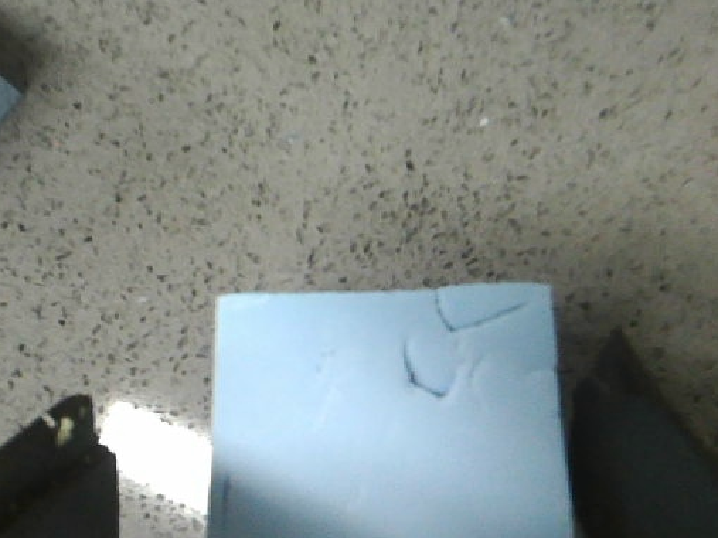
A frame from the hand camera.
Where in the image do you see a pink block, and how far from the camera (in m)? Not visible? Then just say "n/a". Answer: n/a
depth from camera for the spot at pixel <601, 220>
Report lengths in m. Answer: 0.182
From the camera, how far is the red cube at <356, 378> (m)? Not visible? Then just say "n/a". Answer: n/a
